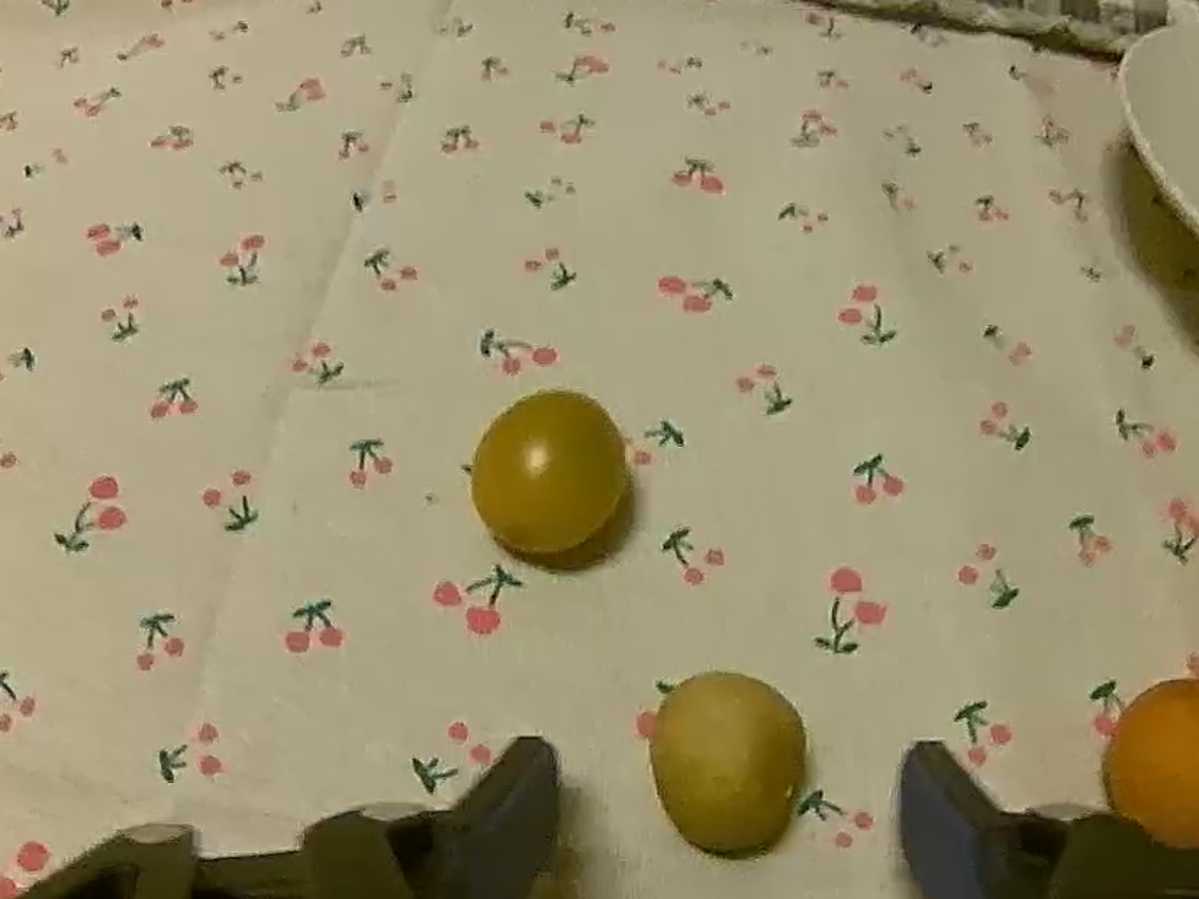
Set the gripper width for the small yellow-green plum: how wide is it? Answer in a sentence.
The real-world width of the small yellow-green plum is close to 2.5 centimeters.
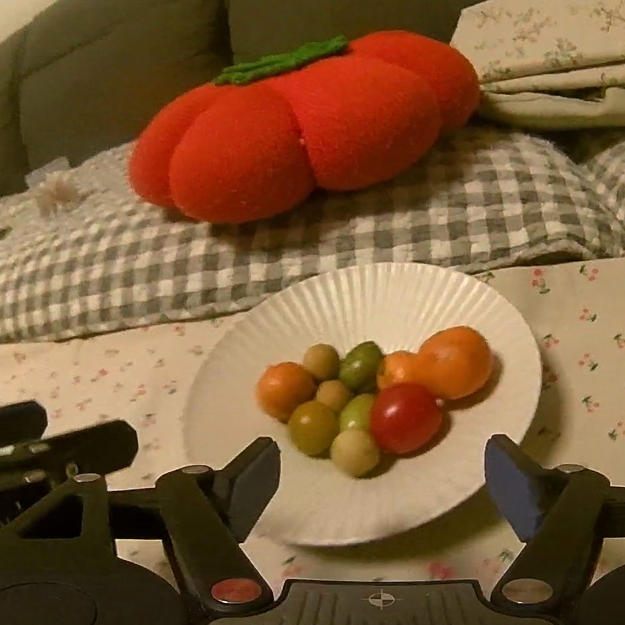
Set the gripper width for the red tomato: how wide is it? Answer in a sentence.
The real-world width of the red tomato is close to 3.9 centimeters.
